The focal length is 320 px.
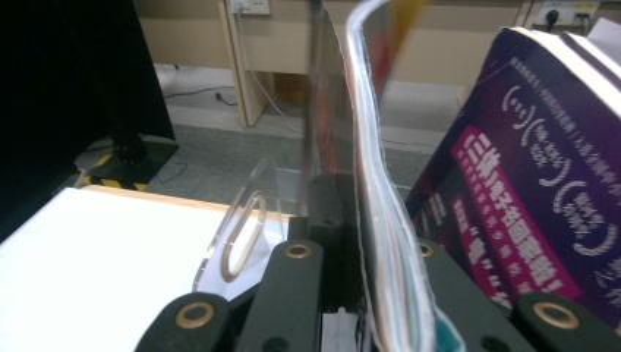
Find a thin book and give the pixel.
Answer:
(381, 220)

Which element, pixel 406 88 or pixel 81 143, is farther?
pixel 406 88

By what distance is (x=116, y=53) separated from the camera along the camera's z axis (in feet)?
3.788

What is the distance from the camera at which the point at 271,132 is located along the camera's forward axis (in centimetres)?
163.4

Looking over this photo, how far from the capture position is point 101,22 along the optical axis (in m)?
1.084

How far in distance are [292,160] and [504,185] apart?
132.5 centimetres

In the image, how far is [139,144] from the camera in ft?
4.760

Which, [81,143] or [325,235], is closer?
[325,235]

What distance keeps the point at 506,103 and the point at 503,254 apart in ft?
0.270

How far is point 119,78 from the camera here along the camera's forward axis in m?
1.219

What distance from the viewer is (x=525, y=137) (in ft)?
0.477

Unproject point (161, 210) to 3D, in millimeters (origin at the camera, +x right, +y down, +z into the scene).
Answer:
(-201, 46, 431)

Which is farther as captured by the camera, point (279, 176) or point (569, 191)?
point (279, 176)

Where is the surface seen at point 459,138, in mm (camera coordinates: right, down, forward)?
(97, -25, 207)

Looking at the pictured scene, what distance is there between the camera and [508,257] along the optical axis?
0.434 feet

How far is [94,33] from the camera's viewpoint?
1.105 meters

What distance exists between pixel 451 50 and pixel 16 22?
1510 millimetres

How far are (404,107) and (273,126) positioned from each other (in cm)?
75.1
